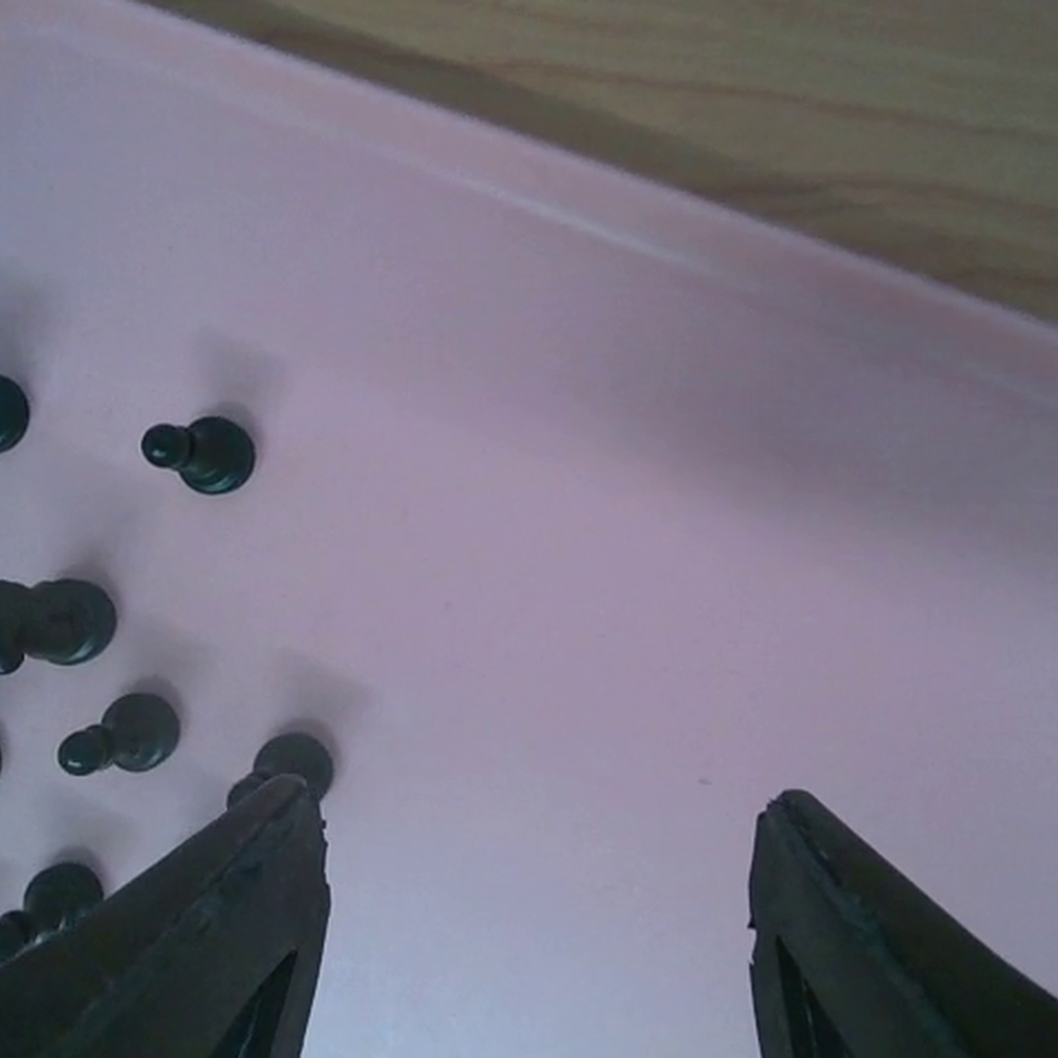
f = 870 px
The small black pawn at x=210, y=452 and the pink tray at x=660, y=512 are 8.7 cm apart.
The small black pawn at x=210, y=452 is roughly 1.3 cm across.
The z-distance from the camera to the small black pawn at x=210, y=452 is 16.6 cm.
